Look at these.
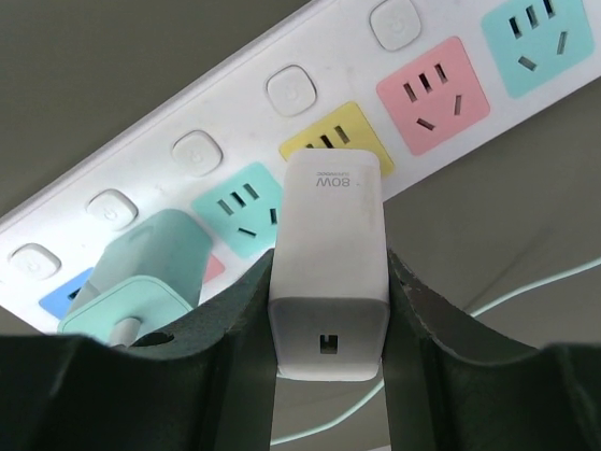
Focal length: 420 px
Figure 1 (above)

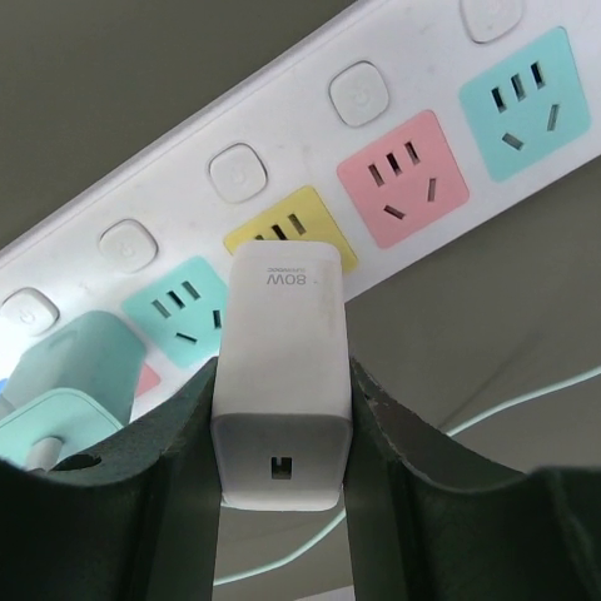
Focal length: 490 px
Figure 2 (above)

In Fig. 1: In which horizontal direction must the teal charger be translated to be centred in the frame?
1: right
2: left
1
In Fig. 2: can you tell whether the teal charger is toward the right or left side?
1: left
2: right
1
